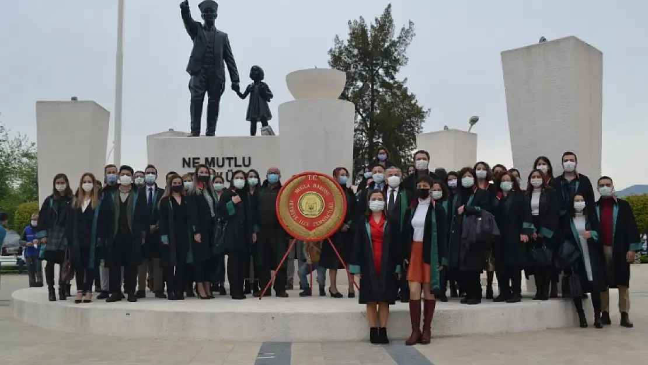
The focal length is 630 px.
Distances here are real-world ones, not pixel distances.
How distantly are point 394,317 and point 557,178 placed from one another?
111 inches

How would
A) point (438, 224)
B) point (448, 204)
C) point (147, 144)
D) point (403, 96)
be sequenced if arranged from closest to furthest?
point (438, 224) → point (448, 204) → point (147, 144) → point (403, 96)

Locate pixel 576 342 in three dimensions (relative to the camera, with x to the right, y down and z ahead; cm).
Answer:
(259, 164, 650)

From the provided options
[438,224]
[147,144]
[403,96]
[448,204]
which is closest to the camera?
[438,224]

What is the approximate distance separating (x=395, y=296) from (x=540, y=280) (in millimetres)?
2498

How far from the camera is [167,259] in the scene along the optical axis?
7.68 m

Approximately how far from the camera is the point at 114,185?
25.6 feet

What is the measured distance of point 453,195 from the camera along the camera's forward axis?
7715 mm

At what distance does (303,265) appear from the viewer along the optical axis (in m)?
8.74

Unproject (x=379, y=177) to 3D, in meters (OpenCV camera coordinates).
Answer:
(0.65, -0.05, 7.41)

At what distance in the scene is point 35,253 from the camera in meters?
12.8

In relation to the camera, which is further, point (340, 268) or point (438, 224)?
point (340, 268)

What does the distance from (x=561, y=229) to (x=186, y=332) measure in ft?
14.7

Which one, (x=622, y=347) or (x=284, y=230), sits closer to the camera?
(x=622, y=347)

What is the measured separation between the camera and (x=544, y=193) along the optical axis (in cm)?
746

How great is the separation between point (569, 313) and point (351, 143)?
17.9ft

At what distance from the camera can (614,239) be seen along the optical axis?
7480mm

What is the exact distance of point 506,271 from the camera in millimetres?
7566

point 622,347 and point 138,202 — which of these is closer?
point 622,347

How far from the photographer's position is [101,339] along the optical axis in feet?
22.2

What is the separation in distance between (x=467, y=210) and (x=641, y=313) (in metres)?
3.63

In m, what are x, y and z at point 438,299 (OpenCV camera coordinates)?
(1.44, 1.47, 7.98)

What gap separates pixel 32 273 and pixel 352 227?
325 inches
